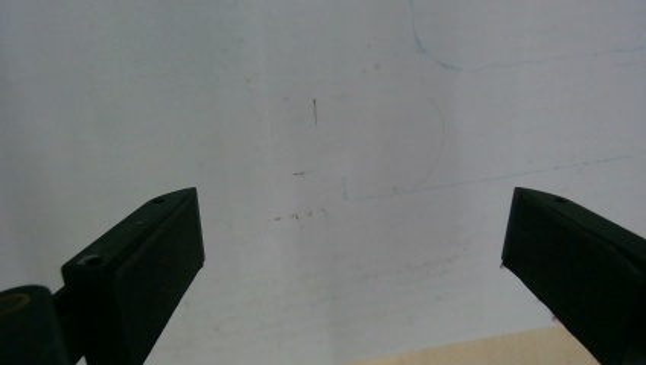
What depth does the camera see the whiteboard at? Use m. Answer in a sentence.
In this image, the depth of the whiteboard is roughly 0.209 m.
